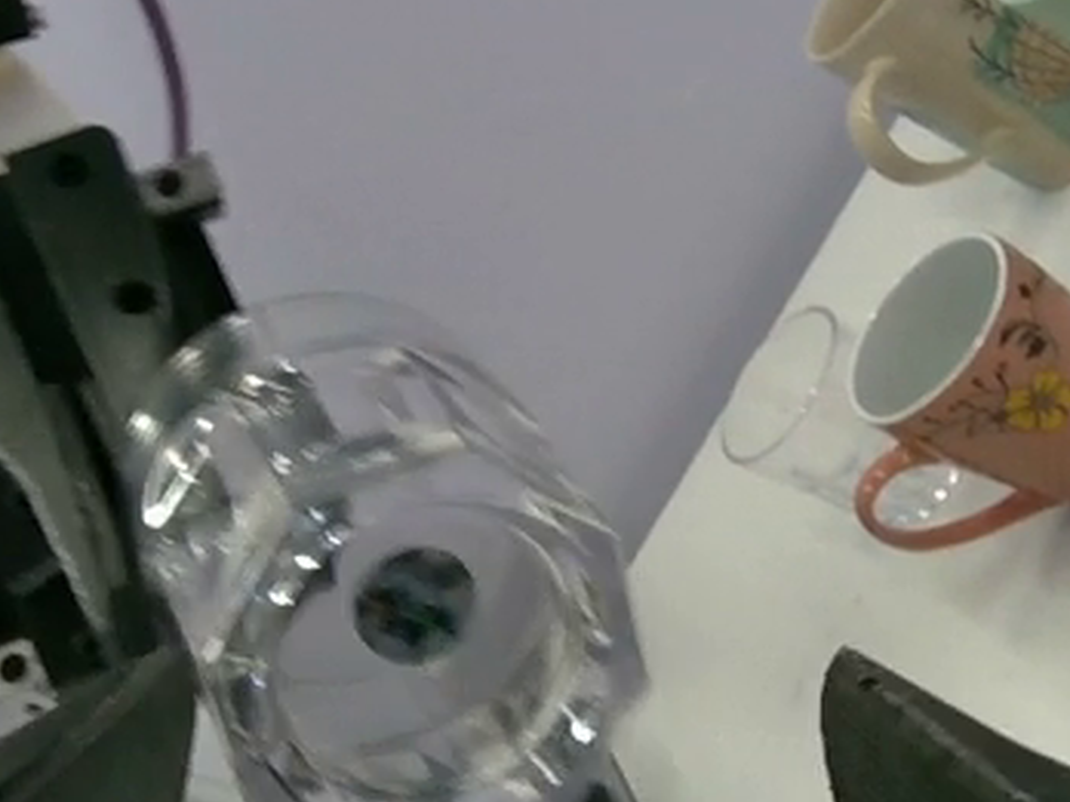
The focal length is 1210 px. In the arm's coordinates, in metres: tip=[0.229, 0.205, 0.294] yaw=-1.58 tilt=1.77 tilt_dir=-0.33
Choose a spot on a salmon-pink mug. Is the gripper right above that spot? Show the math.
Salmon-pink mug: at (1003, 376)
Where the gripper would land: (502, 646)
Error right in the picture ≈ 0.027 m
Error up in the picture ≈ 0.262 m
Picture right, in the arm's axes = (cos(yaw), sin(yaw)) = (cos(-1.58), sin(-1.58)) = (-0.009, -1.000)
Picture up, in the arm's axes = (-sin(yaw), cos(yaw)) = (1.000, -0.009)
Move = error right × picture right + error up × picture up = 0.027 × (-0.009, -1.000) + 0.262 × (1.000, -0.009) = (0.262, -0.029) m
New position = tip + move = (0.229, 0.205) + (0.262, -0.029) = (0.491, 0.176) m
Length of the move = √(0.262² + (-0.029)²) = 0.264 m
Lined up (within 0.02 m)? 0.264 ≥ 0.02, so no
